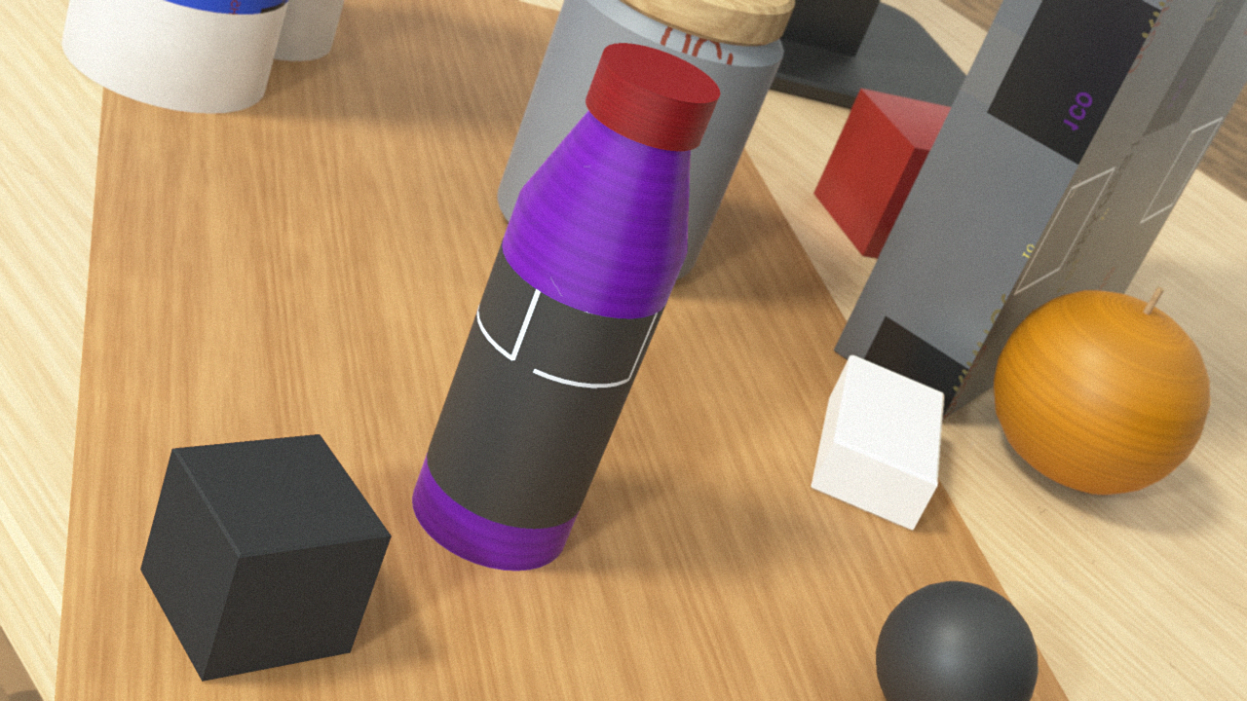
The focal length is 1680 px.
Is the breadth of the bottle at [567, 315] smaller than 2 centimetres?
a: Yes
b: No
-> b
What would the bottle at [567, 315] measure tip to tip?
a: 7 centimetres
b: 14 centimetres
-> b
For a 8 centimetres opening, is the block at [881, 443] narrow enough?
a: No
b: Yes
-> b
